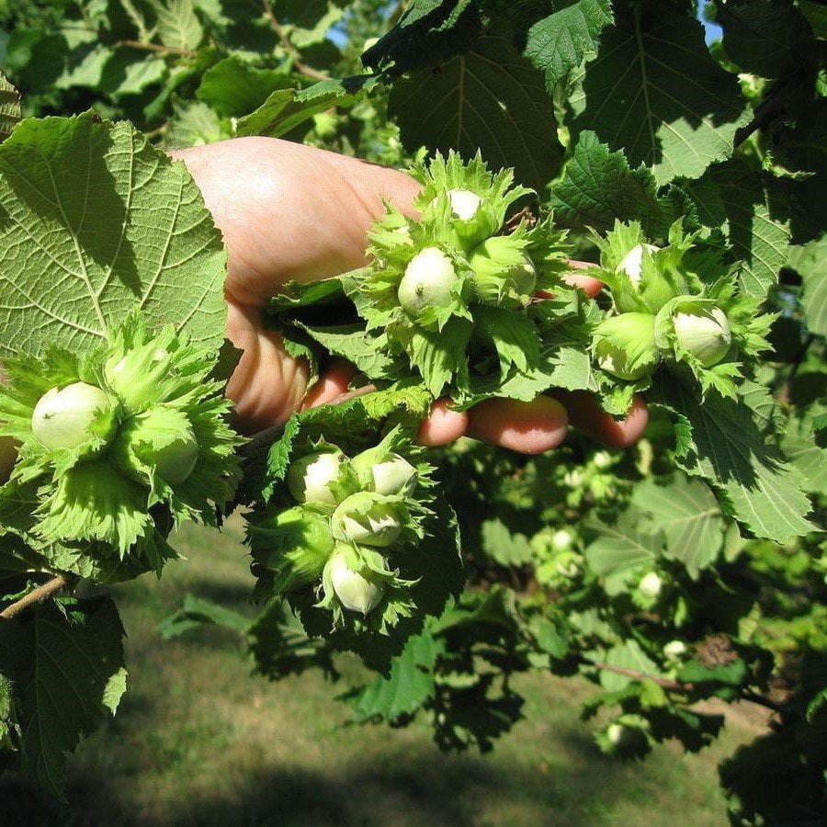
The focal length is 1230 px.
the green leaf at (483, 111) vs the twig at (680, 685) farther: the twig
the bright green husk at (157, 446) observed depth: 30.5 centimeters
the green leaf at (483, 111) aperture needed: 5.8 centimeters
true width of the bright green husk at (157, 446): 2.2 centimeters
